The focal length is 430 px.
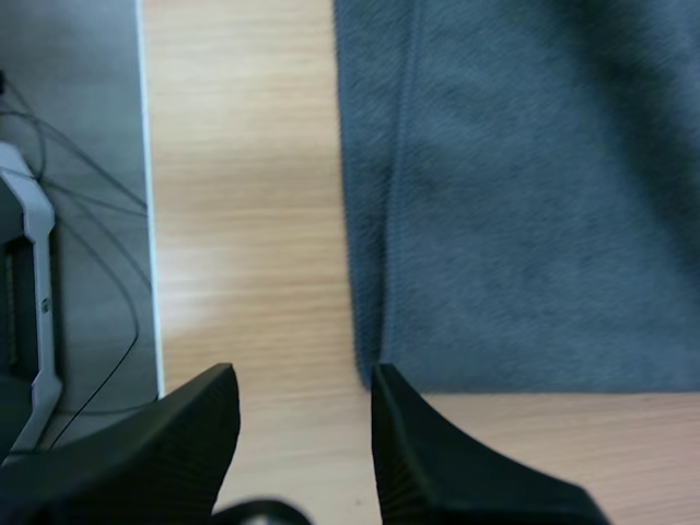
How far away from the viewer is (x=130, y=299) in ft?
2.556

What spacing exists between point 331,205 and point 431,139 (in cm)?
4.9

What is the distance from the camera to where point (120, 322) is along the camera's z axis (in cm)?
77.6

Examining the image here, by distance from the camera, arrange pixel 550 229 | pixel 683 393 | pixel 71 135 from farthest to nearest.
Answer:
pixel 71 135 → pixel 683 393 → pixel 550 229

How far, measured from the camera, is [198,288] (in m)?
0.162

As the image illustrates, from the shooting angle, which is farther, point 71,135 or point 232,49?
point 71,135

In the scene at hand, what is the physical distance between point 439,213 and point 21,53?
2.998 feet

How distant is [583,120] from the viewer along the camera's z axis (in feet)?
0.604

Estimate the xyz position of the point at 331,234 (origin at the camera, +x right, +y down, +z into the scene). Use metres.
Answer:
(-0.009, -0.013, 0.171)

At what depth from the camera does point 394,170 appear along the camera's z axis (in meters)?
0.170

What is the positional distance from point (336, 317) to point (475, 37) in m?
0.129

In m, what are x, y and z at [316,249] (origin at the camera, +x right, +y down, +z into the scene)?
(-0.015, -0.007, 0.170)

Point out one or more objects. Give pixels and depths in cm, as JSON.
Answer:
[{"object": "towel", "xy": [526, 196], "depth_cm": 18.1}]

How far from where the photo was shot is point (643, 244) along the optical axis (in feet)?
0.633

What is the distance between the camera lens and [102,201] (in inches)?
30.33

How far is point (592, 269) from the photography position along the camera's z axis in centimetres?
18.9

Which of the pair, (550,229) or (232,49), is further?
(550,229)

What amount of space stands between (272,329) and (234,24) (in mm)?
119
